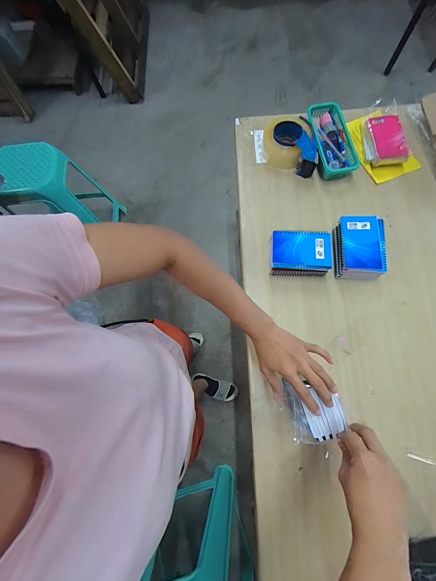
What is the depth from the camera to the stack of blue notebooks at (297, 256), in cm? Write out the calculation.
Edge pixels: (269, 253), (331, 253)
True span parallel to the image plane ≈ 14.6 cm
Span in the image = 331 - 269 = 62 px
Focal length ≈ 240 px
Depth = focal length * true span / span in the image = 240 * 14.6 / 62 = 56.5 cm
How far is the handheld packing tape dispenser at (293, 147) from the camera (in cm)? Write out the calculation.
Edge pixels: (300, 116), (300, 176)
True span parallel to the image plane ≈ 16.2 cm
Span in the image = 176 - 116 = 60 px
Depth = focal length * true span / span in the image = 240 * 16.2 / 60 = 64.8 cm
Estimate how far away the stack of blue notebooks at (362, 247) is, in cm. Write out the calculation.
Edge pixels: (359, 216), (359, 278)
True span parallel to the image plane ≈ 14.5 cm
Span in the image = 278 - 216 = 62 px
Depth = focal length * true span / span in the image = 240 * 14.5 / 62 = 56.1 cm
